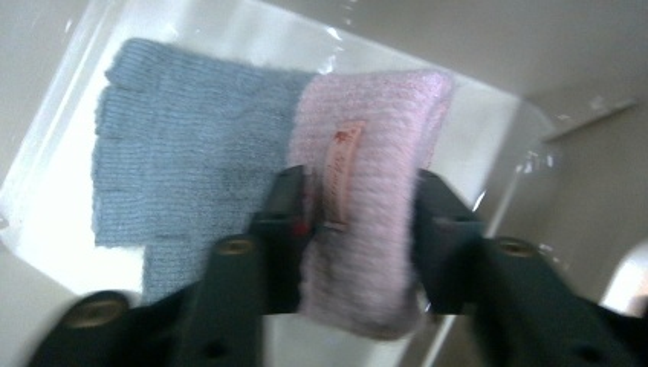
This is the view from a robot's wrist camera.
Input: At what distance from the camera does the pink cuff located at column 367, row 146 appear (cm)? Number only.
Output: 9.0
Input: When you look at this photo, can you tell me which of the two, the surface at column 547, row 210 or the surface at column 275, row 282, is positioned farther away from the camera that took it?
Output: surface at column 547, row 210
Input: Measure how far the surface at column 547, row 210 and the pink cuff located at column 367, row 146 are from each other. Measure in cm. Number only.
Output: 9.4
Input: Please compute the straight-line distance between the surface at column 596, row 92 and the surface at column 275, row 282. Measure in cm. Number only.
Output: 15.1
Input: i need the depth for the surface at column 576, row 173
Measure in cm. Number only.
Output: 13.6
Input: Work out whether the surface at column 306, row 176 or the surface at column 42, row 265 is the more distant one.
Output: surface at column 42, row 265
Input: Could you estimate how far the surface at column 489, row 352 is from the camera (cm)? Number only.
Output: 6.3
